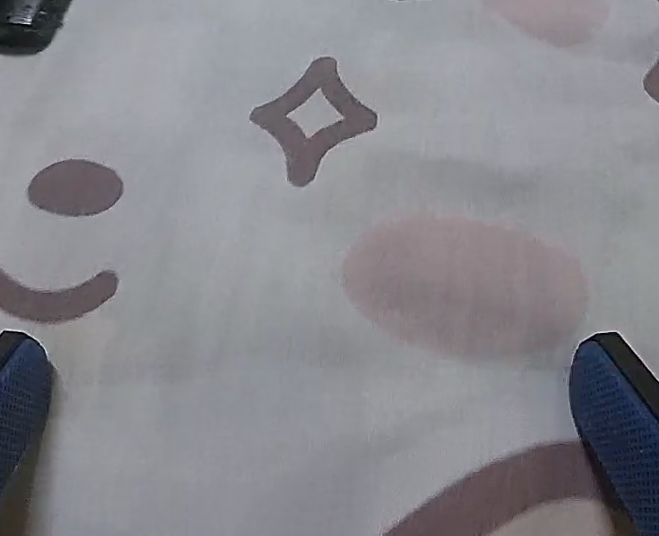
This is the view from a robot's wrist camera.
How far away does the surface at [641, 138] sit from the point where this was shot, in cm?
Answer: It's roughly 13.2 centimetres from the lens.
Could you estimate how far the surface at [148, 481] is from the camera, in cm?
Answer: 10.3 centimetres, roughly.
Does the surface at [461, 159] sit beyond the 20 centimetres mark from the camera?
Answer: no
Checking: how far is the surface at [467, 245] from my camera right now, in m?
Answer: The depth is 0.122 metres.
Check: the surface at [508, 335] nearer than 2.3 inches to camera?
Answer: no
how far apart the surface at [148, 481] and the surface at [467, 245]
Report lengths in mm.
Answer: Looks like 75 millimetres.
